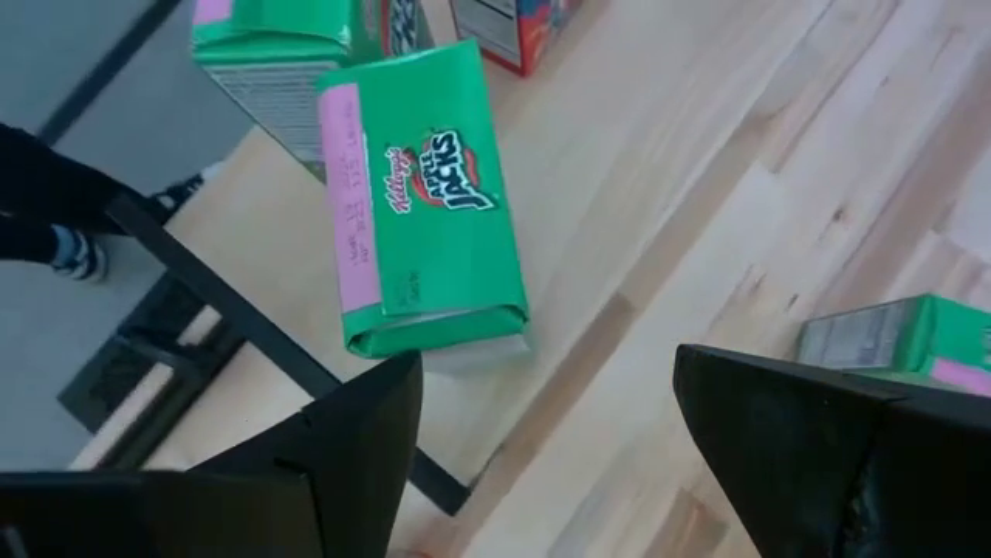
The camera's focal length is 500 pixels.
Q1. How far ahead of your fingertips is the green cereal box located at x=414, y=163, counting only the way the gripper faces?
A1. That'd be 3.0 cm.

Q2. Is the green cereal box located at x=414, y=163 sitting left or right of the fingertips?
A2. Confirmed: left.

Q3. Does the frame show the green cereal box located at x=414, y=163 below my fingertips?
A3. No.

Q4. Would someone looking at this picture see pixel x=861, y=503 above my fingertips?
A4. No.

